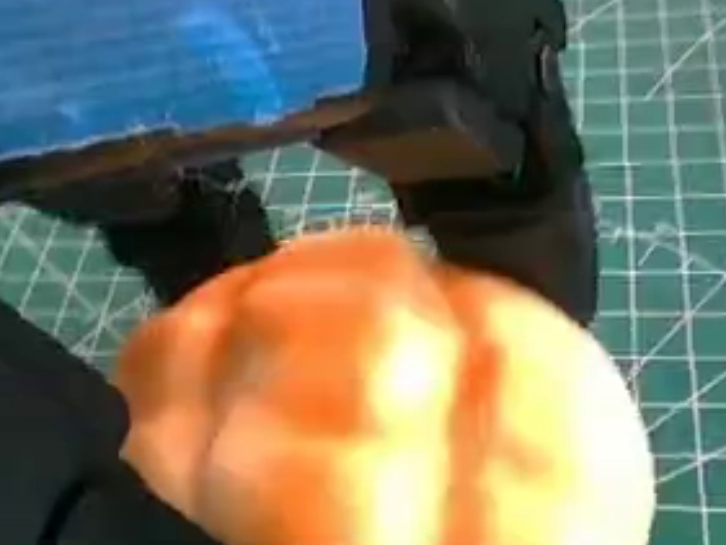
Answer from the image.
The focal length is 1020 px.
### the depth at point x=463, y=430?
Approx. 12.0 centimetres.

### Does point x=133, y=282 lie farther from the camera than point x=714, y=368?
Yes.

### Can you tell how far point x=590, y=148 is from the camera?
Approx. 21.6 centimetres.

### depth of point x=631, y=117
Approx. 22.0 centimetres.

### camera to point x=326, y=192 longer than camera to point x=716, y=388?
Yes.

